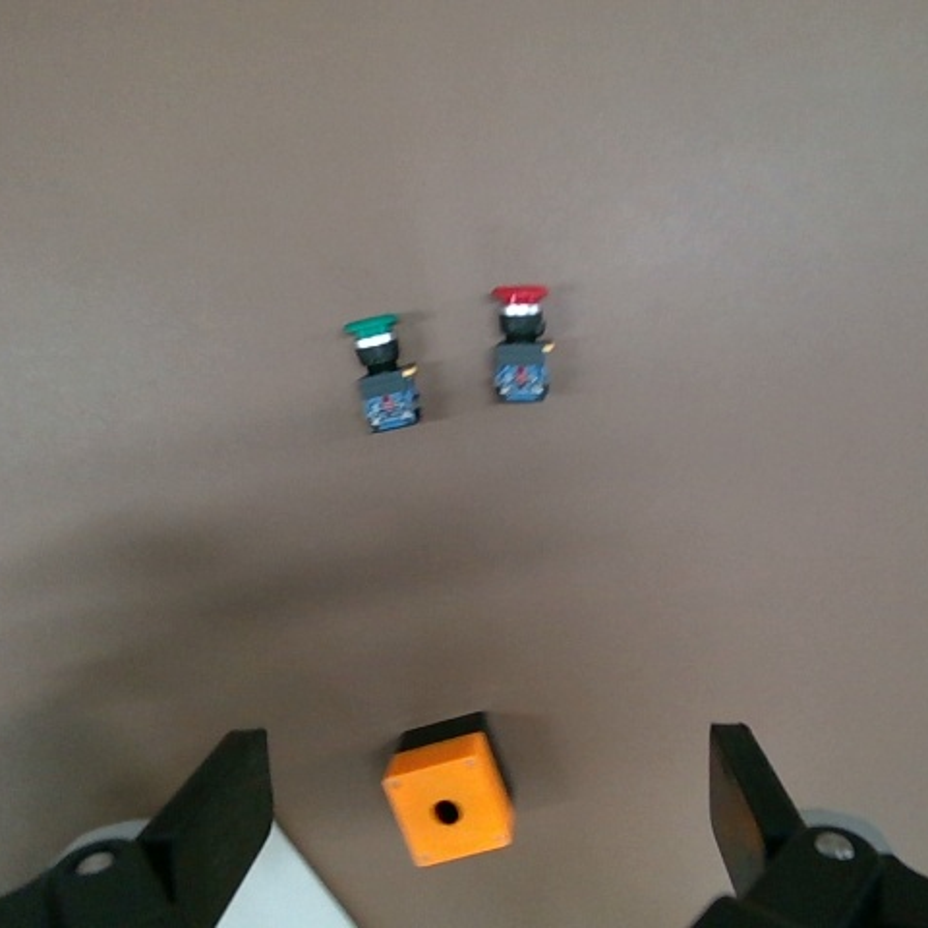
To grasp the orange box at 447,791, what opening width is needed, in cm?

8.3 cm or so.

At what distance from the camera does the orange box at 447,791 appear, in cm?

I'd say 54.7 cm.

